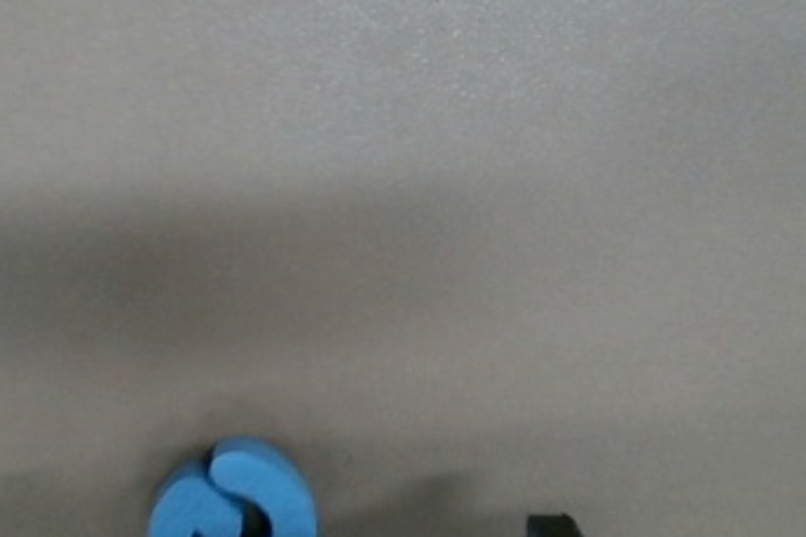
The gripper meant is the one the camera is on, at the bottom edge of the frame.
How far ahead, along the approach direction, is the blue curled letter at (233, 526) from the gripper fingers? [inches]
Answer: Around 0.4 in to go.
